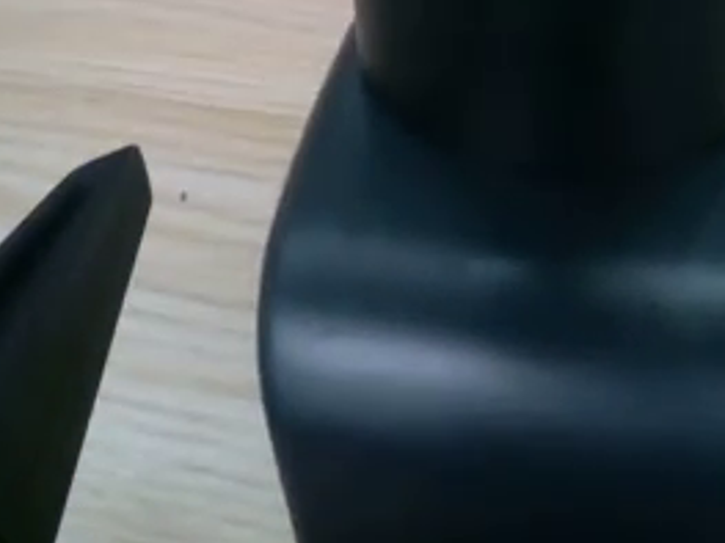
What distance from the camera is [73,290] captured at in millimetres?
102

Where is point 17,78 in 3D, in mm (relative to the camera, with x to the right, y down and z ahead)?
(-106, -60, 289)

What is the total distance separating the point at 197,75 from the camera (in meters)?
0.28

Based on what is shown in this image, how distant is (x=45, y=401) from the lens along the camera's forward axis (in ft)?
0.31

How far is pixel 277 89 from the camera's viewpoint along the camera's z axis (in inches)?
10.65

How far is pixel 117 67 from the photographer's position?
288 millimetres

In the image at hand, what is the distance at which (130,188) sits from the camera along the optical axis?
0.12 m

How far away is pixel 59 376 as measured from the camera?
9.9 cm

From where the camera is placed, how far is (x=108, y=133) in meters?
0.26

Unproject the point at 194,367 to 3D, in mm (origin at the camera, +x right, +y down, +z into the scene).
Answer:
(-35, 20, 201)

